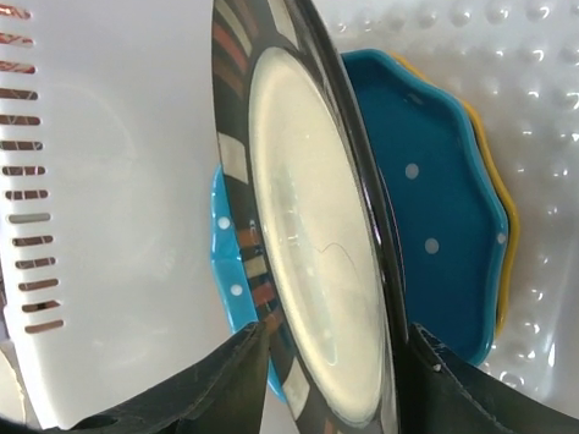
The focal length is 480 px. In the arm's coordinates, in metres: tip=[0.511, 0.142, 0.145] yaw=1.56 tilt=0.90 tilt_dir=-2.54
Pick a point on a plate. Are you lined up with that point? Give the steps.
Plate: pixel (451, 217)
Where the gripper would land if lowered vertically: (450, 283)
Offset right in the image ≈ 0.000 m
Offset up in the image ≈ 0.030 m
Image right, in the arm's axes = (cos(yaw), sin(yaw)) = (cos(1.56), sin(1.56)) = (0.011, 1.000)
Image up, in the arm's axes = (-sin(yaw), cos(yaw)) = (-1.000, 0.011)
Move = offset right × image right + offset up × image up = 0.000 × (0.011, 1.000) + 0.030 × (-1.000, 0.011) = (-0.030, 0.000) m
Goal = tip + move = (0.511, 0.142) + (-0.030, 0.000) = (0.481, 0.142) m
Length of the move = √((-0.030)² + 0.000²) = 0.030 m
Lined up (within 0.02 m)? 0.030 ≥ 0.02, so no
